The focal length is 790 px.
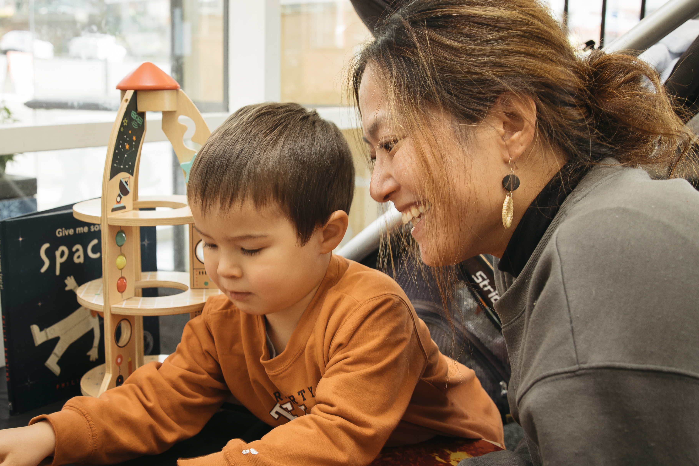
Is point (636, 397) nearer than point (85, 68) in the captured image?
Yes

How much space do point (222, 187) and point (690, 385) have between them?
1.98 feet

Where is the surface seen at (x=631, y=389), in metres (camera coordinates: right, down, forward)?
(0.22, 0.12, 0.63)

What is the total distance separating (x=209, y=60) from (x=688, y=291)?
1.93 metres

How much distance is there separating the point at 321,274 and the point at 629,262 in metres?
0.51

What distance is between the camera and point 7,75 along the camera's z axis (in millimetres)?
1795

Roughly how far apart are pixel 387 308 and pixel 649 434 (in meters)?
0.47

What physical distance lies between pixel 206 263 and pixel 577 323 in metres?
0.57

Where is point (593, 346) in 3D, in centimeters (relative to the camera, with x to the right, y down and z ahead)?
(19, 9, 65)

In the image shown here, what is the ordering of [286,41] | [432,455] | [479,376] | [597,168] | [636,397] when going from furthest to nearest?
[286,41]
[479,376]
[432,455]
[597,168]
[636,397]

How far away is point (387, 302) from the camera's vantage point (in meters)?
1.06

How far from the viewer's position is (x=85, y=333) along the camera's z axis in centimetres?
136

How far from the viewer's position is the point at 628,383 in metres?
0.63

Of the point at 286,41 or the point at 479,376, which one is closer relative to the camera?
the point at 479,376

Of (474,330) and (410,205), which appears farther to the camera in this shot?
(474,330)

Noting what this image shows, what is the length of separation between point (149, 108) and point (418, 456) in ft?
2.29

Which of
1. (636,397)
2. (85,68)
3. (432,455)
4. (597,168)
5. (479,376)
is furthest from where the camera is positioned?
(85,68)

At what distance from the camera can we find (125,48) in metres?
2.14

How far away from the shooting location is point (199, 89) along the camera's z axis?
7.78 ft

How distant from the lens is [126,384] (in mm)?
1114

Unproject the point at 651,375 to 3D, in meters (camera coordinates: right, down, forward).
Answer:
(0.23, 0.11, 0.63)

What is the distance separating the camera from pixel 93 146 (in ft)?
5.72

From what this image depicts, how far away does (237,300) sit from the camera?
105 centimetres
